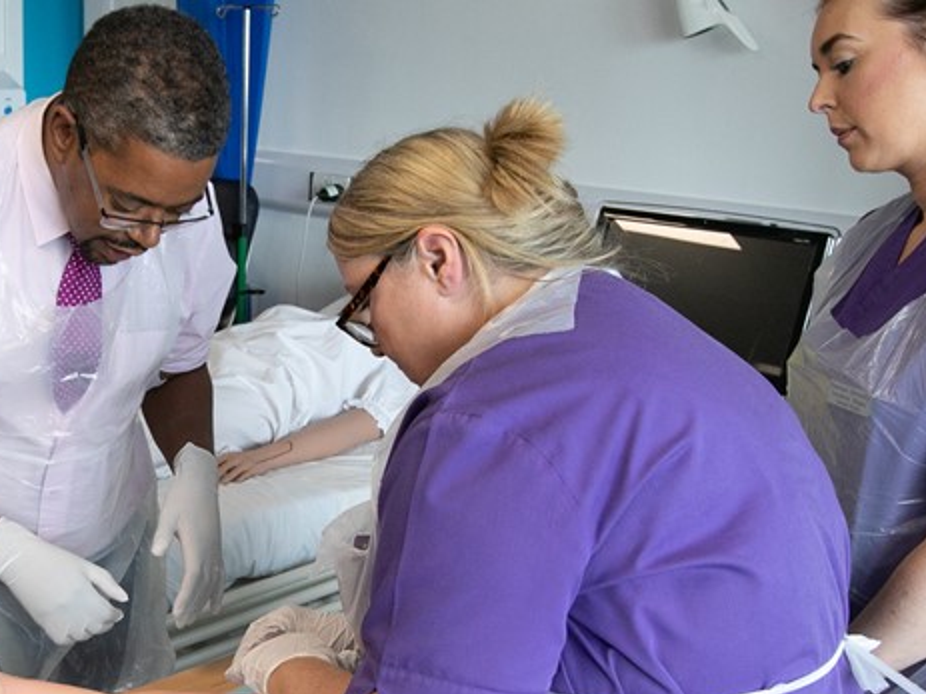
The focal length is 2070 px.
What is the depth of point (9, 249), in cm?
231.4
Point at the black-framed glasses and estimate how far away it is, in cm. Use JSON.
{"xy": [139, 221], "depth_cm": 221.8}
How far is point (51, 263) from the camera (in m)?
2.350
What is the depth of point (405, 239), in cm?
188.1
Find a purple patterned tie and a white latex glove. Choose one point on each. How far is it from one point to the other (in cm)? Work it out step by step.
Purple patterned tie: pixel (77, 329), depth ~ 239.9 cm
White latex glove: pixel (195, 533), depth ~ 253.9 cm
Difference across the image ~ 27.2 cm
Depth difference = 253.9 - 239.9 = 14.0 cm
Total distance = sqrt(difference across the image**2 + depth difference**2) = sqrt(27.2**2 + 14.0**2) = 30.6 cm
